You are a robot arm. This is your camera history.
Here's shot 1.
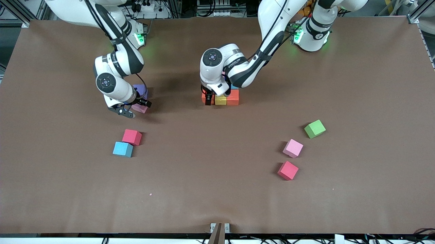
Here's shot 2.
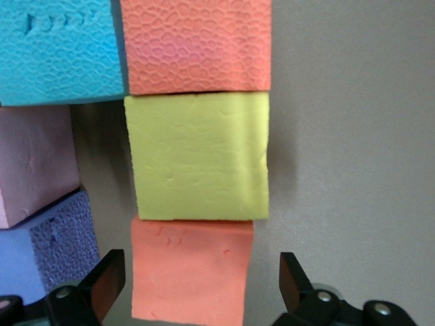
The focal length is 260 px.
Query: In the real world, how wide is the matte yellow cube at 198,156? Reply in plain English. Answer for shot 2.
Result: The matte yellow cube at 198,156 measures 5.9 cm across.
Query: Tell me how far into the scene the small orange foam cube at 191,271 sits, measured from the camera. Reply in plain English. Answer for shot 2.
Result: Seen from the camera, the small orange foam cube at 191,271 lies at a depth of 13.1 cm.
